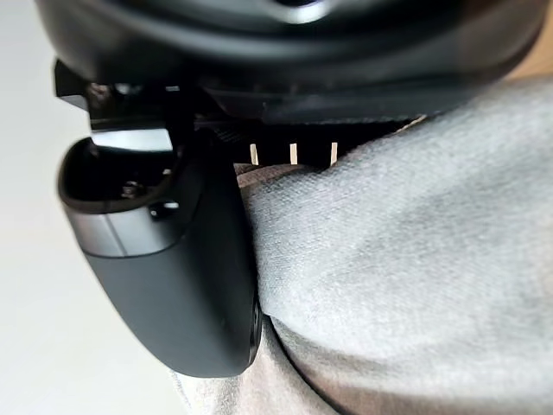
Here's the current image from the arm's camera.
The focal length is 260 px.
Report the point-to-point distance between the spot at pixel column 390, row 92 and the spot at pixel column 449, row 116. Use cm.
approximately 1.7 centimeters

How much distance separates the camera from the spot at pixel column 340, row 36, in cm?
approximately 4.3 centimeters

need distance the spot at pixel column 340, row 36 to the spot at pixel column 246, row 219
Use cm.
approximately 5.2 centimeters

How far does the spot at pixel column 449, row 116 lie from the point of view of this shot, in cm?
approximately 6.0 centimeters

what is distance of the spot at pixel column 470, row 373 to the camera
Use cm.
approximately 6.9 centimeters

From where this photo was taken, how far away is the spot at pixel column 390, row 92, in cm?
approximately 5.4 centimeters

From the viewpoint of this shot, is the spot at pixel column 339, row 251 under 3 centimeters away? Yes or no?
no

